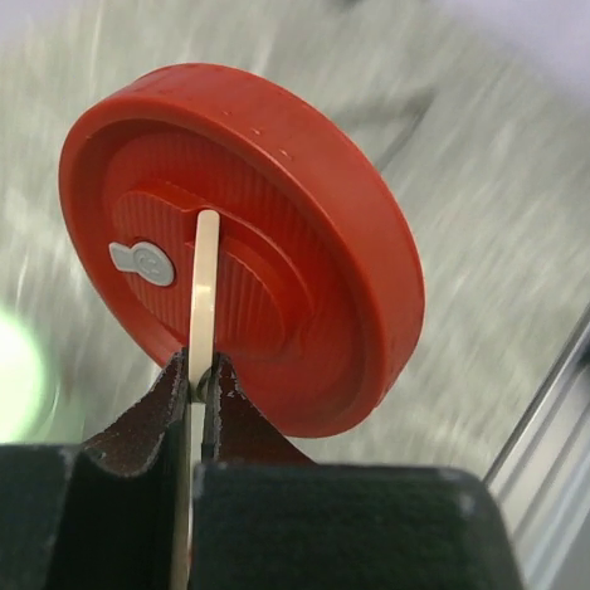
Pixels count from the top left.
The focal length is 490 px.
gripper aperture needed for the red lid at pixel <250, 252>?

about 10.1cm

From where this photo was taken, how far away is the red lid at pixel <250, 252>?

about 12.6cm

